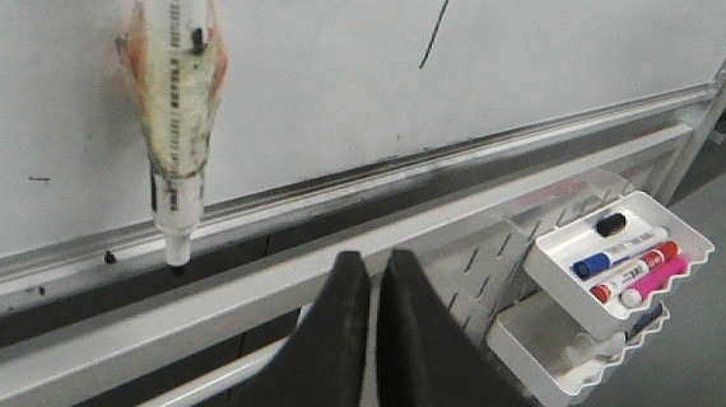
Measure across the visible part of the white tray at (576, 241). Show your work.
True size ≈ 9.4 cm
Edges: (585, 217), (655, 301)
Size in the image = √((655 − 585)² + (301 − 217)²) = 109 px
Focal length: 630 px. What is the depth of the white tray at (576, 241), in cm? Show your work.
Distance = focal length × true size / size in the image = 630 × 9.4 / 109 = 54.3 cm
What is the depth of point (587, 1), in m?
0.329
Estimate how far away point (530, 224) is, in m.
0.479
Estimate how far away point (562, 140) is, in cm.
40.2
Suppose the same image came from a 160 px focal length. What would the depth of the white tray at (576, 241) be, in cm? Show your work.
Distance = focal length × true size / size in the image = 160 × 9.4 / 109 = 13.8 cm
